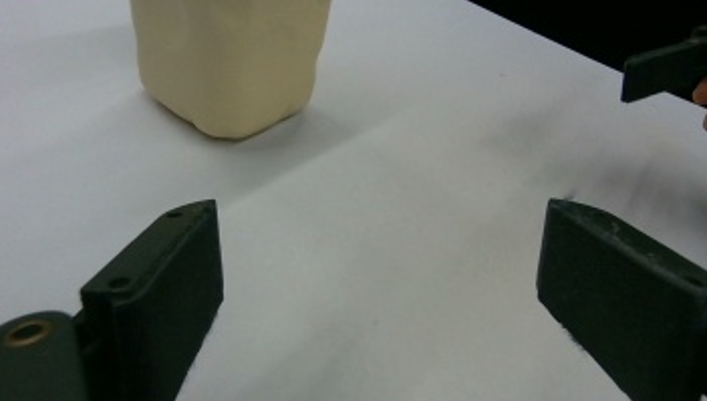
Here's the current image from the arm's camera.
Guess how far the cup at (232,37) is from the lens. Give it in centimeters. Approx. 19.3 cm.
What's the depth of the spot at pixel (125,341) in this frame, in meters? Approx. 0.064 m.
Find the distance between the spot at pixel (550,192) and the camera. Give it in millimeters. Approx. 285 mm.
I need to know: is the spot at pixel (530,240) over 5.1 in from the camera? Yes.
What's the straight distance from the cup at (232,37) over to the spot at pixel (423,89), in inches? Approx. 7.6 in.
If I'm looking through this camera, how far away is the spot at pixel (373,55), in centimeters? Approx. 37.3 cm.
